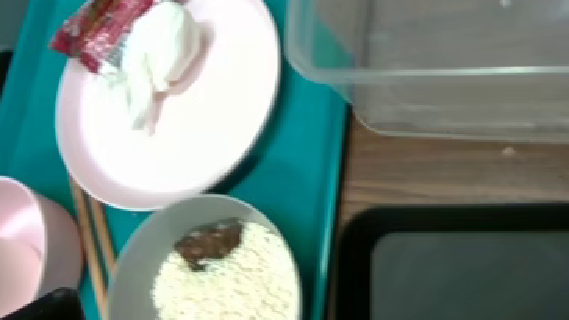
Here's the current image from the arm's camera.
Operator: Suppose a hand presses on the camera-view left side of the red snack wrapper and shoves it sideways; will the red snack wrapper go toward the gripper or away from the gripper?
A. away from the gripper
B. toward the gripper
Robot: B
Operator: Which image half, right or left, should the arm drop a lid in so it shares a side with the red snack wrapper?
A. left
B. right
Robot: A
